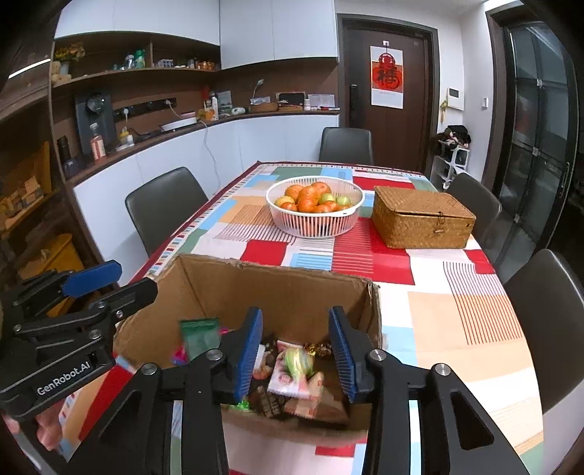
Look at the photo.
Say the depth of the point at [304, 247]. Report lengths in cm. 50.6 cm
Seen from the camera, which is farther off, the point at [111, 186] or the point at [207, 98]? the point at [207, 98]
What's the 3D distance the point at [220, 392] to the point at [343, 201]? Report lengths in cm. 56.8 cm
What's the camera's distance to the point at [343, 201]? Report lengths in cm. 58.0 cm
